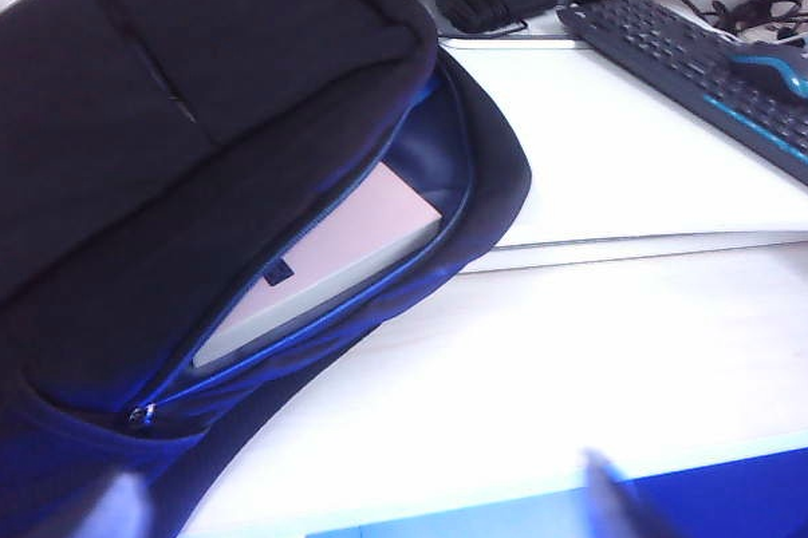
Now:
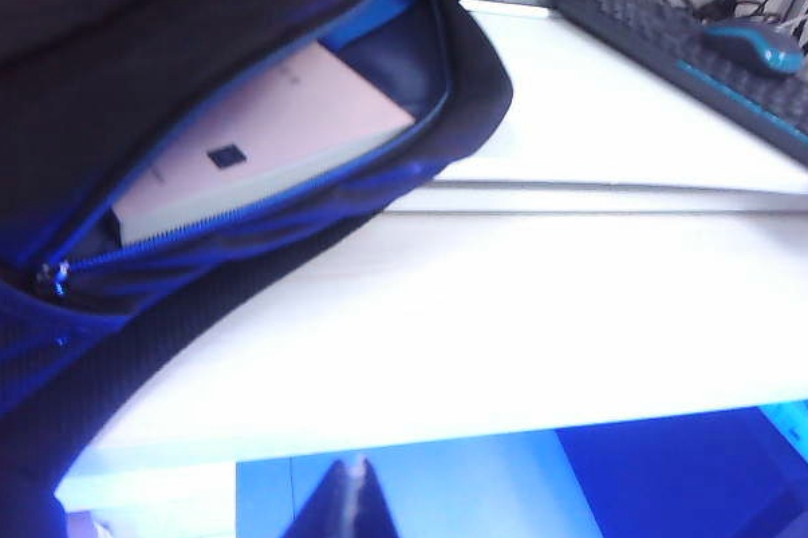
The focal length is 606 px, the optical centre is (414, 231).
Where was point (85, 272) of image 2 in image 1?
[167, 403]
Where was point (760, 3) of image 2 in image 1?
[797, 0]
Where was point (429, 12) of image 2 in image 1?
[450, 100]
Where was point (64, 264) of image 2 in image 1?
[151, 404]
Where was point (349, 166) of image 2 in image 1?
[381, 280]
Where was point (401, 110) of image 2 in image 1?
[428, 206]
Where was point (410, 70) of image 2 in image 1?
[435, 157]
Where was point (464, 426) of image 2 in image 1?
[499, 494]
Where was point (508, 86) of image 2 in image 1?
[526, 171]
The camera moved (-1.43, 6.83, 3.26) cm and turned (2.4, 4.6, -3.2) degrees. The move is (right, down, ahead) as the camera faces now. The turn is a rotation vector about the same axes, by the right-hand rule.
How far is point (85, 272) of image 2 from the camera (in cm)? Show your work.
Match in image 1: (167, 403)
Lens distortion: small
With the camera's turn undone = (167, 403) rotated by (-2.4, -4.6, 3.2) degrees = (94, 422)
Parallax in y = 422 - 272 = 150 px
Pixels from centre = 422 - 231 = 191 px
Depth = (focal length · move down - pixels from centre · move ahead) / parallax = (606 · 6.83 - 191 · 3.26) / 150 = (4138.98 - 622.66) / 150 = 3516.32 / 150 = 23.4 cm
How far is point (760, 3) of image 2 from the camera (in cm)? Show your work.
Match in image 1: (797, 0)
Lens distortion: small
With the camera's turn undone = (797, 0) rotated by (-2.4, -4.6, 3.2) degrees = (738, 57)
Parallax in y = 57 - 3 = 54 px
Pixels from centre = 57 - 231 = -174 px
Depth = (focal length · move down - pixels from centre · move ahead) / parallax = (606 · 6.83 - (-174) · 3.26) / 54 = (4138.98 - (-567.24)) / 54 = 4706.22 / 54 = 87.2 cm
